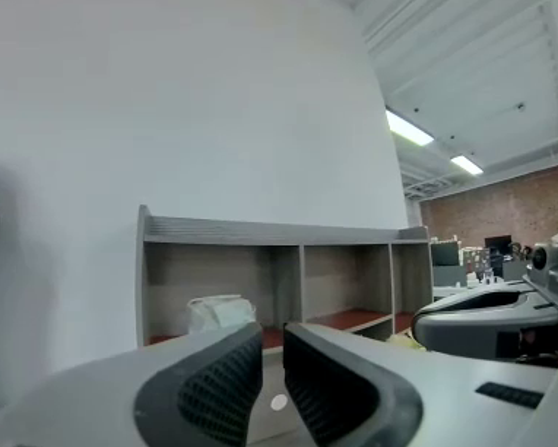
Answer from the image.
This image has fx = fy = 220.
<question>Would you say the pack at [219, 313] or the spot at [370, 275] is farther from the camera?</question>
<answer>It's the spot at [370, 275].</answer>
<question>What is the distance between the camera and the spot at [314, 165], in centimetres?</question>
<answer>It's roughly 67.9 cm from the lens.</answer>
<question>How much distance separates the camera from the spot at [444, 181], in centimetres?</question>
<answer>The spot at [444, 181] sits about 403.0 cm away.</answer>
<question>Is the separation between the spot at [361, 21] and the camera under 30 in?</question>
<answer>No.</answer>
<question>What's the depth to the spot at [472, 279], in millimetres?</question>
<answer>I'd say 1958 mm.</answer>
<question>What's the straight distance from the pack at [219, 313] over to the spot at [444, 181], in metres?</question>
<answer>It comes to 5.252 m.</answer>
